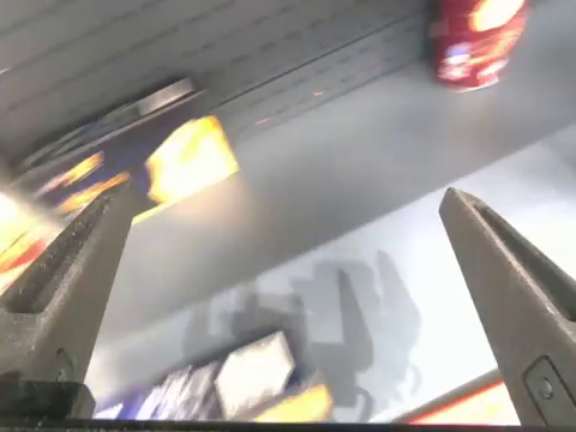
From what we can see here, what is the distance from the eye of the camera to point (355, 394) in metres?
0.285

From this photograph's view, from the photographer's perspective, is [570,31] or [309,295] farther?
[570,31]

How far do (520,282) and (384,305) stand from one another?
240mm

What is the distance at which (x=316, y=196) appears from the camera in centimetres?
38.4

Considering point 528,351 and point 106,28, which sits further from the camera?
point 106,28

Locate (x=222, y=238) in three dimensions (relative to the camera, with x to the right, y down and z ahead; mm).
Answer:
(-62, 21, 375)

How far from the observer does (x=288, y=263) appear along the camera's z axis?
1.148 feet

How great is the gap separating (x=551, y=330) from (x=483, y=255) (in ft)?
0.088

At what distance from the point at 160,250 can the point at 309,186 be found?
15.6 centimetres

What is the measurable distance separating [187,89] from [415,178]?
21.8cm

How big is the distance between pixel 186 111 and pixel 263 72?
9.6 cm

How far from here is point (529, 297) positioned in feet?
0.272

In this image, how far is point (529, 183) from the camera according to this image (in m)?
0.357

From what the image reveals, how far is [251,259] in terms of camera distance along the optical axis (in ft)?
1.174

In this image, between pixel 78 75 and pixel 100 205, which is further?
pixel 78 75

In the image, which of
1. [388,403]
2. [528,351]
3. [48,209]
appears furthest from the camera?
[48,209]

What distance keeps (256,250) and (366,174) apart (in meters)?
0.127

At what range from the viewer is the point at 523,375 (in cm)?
8.6

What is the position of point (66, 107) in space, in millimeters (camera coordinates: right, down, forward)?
(-190, -93, 330)

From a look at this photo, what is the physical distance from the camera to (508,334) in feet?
0.300

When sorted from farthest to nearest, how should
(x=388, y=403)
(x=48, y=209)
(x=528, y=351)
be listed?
1. (x=48, y=209)
2. (x=388, y=403)
3. (x=528, y=351)

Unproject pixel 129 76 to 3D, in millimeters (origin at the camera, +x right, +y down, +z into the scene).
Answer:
(-137, -121, 336)

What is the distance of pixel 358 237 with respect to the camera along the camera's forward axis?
354mm
